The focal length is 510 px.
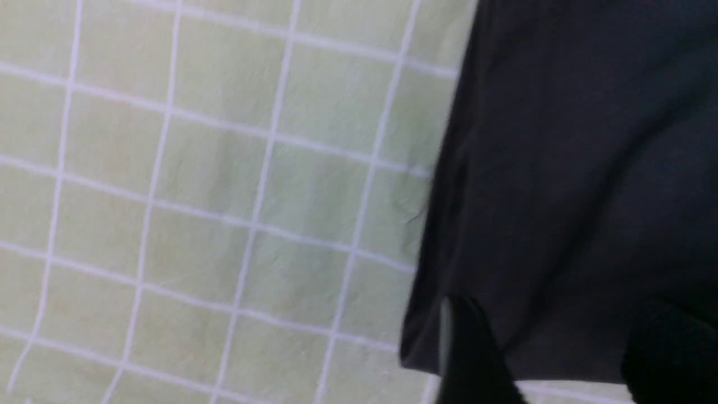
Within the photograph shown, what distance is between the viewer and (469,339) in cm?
9.7

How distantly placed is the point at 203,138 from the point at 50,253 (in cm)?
9.6

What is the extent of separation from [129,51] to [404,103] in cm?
11.5

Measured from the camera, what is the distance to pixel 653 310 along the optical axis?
0.113m

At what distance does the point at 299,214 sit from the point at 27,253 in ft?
0.438

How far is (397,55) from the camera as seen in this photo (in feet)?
0.629

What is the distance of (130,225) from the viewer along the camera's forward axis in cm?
22.8

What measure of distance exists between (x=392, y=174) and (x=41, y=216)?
16.3cm

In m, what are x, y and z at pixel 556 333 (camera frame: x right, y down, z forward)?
(0.077, 0.049, 0.201)

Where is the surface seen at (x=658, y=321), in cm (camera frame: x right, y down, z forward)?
(6.2, 2.4, 10.7)

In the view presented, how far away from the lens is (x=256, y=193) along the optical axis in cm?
21.5

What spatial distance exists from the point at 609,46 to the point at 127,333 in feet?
0.777

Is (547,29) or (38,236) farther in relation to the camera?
(38,236)

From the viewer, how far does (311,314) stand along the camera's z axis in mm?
224

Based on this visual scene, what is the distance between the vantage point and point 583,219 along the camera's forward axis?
0.625 ft

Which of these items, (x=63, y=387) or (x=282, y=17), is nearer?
(x=282, y=17)

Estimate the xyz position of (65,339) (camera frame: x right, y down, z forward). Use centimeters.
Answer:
(-14.2, 6.3, 24.6)

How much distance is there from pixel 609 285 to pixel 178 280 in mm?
181

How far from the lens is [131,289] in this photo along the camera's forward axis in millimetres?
235

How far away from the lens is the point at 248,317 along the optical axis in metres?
0.228
